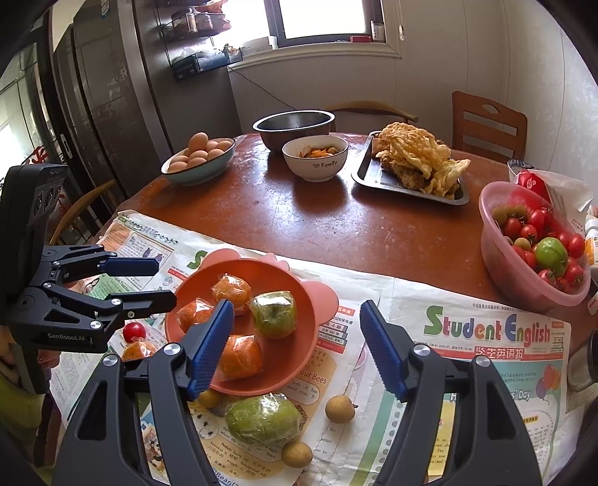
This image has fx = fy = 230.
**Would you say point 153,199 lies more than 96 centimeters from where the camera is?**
No

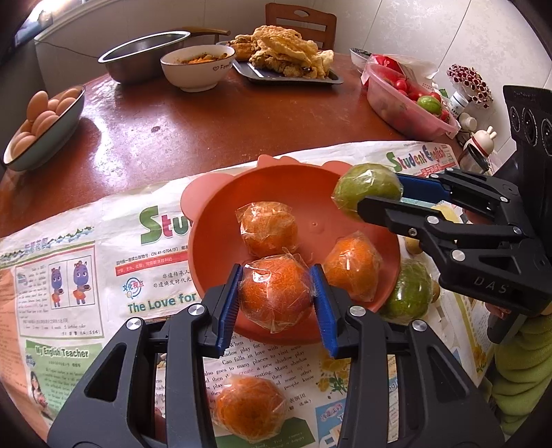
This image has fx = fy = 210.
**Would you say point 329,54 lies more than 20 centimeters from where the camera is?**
Yes

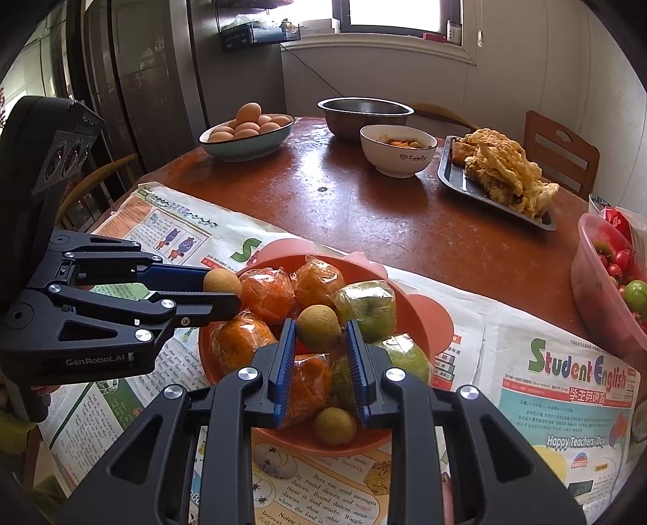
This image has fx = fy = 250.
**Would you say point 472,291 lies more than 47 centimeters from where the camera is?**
No

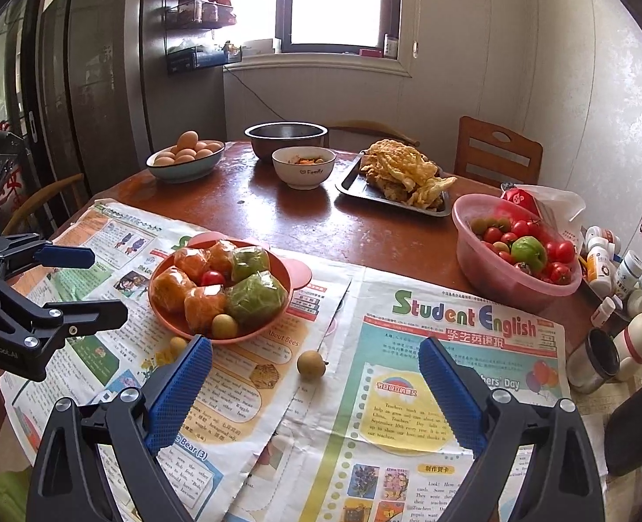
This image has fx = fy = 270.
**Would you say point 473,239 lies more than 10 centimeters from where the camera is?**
Yes

